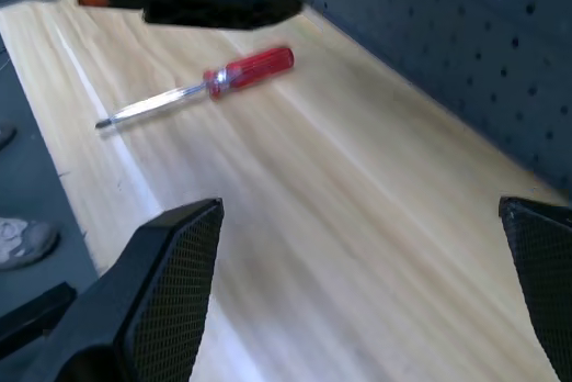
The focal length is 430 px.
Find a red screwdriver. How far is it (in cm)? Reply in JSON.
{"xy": [243, 72], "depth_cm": 38.1}
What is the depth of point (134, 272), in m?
0.068
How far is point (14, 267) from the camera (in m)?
0.999
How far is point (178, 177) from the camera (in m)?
0.323
